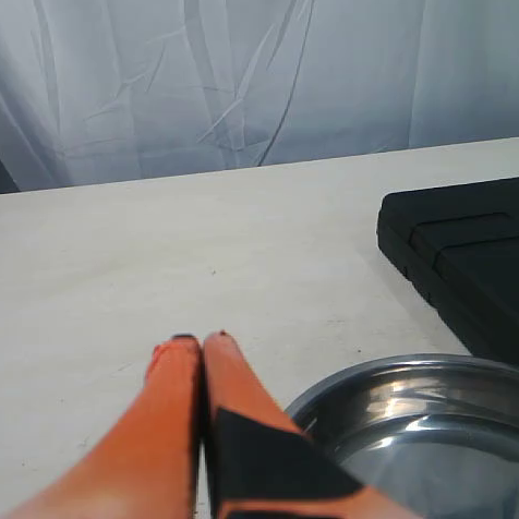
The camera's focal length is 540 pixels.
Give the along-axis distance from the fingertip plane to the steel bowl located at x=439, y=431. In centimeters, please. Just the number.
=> 16.0
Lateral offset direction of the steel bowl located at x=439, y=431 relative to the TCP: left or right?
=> right
